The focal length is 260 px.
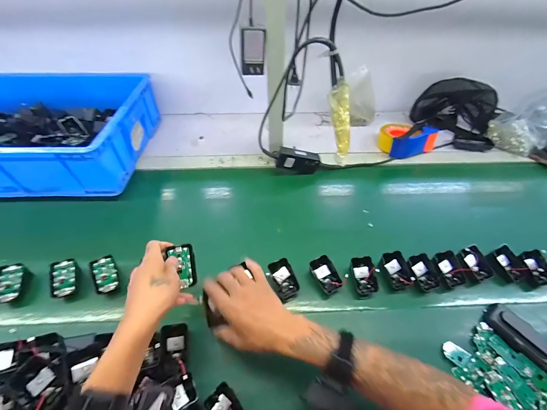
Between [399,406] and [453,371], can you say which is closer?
[399,406]

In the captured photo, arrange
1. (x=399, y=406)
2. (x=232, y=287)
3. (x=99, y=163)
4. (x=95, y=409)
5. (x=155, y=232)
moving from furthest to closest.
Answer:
(x=155, y=232), (x=99, y=163), (x=232, y=287), (x=399, y=406), (x=95, y=409)

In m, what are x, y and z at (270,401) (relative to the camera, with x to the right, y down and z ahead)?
(-0.005, 0.326, 0.437)

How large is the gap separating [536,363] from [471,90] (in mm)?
744

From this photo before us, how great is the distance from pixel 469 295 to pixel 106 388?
60.2cm

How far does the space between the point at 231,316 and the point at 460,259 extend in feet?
1.52

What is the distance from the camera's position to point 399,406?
0.993 ft

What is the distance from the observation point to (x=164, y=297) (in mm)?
329

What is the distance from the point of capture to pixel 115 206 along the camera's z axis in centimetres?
90.1

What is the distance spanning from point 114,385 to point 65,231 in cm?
72.1

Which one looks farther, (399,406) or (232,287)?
(232,287)

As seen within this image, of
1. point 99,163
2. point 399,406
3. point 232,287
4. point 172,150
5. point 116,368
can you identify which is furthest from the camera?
point 172,150

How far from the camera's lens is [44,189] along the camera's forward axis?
63.9 cm

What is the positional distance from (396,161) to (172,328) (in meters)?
0.67

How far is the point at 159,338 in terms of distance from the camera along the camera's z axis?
1.384 ft

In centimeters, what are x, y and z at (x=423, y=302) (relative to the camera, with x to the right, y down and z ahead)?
(28.4, 18.4, 49.1)

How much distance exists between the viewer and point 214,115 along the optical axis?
3.058ft

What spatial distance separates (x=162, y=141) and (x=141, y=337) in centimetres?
65.9

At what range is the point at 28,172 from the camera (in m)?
0.61

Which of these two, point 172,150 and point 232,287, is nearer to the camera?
point 232,287

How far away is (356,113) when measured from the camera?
850 millimetres

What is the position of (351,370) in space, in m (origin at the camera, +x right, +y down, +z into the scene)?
(0.098, 0.208, 0.327)

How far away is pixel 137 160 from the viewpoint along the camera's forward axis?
2.438ft
